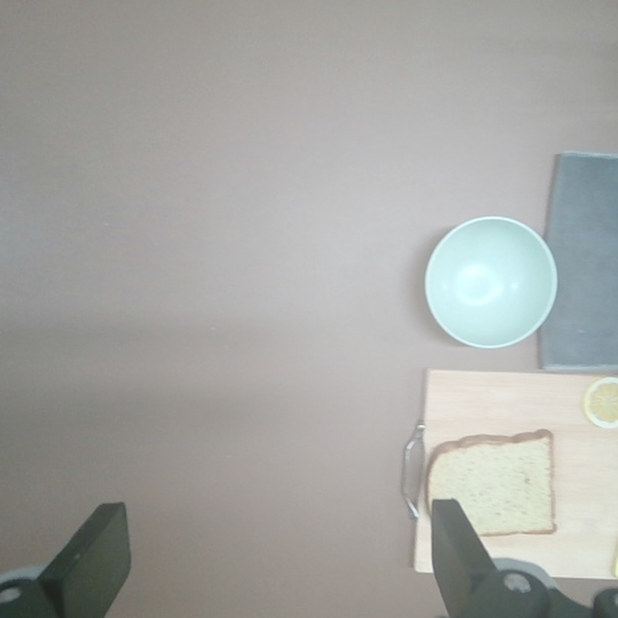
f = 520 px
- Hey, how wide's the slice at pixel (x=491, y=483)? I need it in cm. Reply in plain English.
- The breadth of the slice at pixel (x=491, y=483) is about 13.9 centimetres.
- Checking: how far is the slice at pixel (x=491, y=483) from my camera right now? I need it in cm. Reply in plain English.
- From the lens, the slice at pixel (x=491, y=483) is about 57.2 centimetres away.
